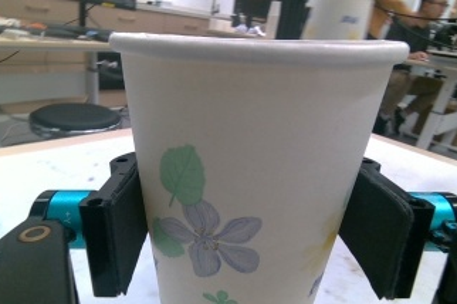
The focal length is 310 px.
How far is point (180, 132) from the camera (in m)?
0.066
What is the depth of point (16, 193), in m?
0.276
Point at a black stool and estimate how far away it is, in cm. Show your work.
Location: (63, 120)
Opposite edges: (30, 123), (118, 113)
Apparent size = sqrt((118 - 30)^2 + (123 - 113)^2) = 89 px
Physical size ≈ 29.9 cm
Distance from the camera = focal length * physical size / apparent size = 310 * 29.9 / 89 = 104.1 cm
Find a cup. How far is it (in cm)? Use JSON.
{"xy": [253, 110], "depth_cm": 5.9}
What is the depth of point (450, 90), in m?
2.213
